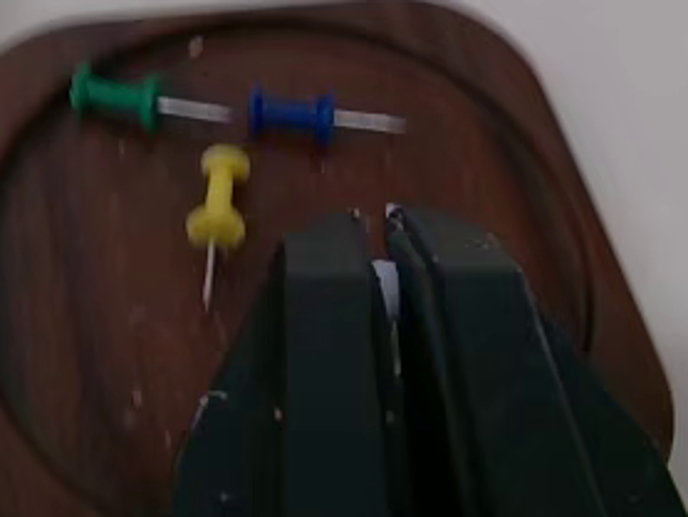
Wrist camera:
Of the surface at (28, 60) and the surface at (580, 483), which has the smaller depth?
The surface at (580, 483), I think.
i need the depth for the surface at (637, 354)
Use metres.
0.131 m or so.
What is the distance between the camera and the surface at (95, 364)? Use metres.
About 0.121 m from the camera.
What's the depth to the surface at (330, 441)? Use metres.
Looks like 0.064 m.
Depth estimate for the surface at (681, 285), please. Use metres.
It's roughly 0.150 m from the lens.
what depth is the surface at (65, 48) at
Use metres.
Maybe 0.143 m.
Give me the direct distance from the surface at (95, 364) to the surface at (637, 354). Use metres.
It's about 0.070 m.
